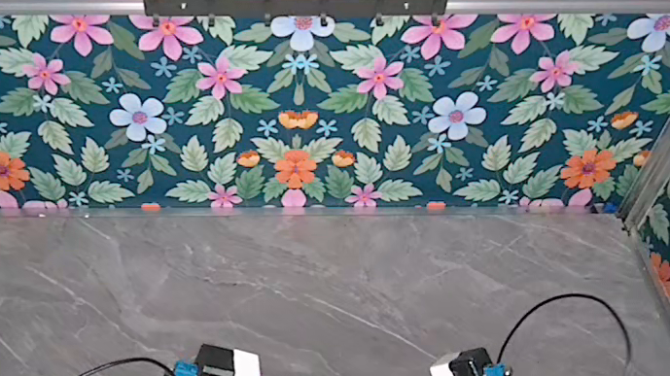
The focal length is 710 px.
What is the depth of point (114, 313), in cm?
110.3
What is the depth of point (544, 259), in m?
1.17
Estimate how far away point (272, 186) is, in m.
1.23
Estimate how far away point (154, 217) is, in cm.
124.6
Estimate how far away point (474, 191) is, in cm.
124.2
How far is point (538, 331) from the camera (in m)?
1.08
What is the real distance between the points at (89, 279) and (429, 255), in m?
0.56
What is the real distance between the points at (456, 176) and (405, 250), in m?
0.16
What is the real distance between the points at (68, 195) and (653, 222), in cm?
101.9
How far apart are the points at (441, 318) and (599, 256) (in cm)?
31.3
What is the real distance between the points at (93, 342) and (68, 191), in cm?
31.1
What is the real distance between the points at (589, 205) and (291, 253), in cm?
55.0
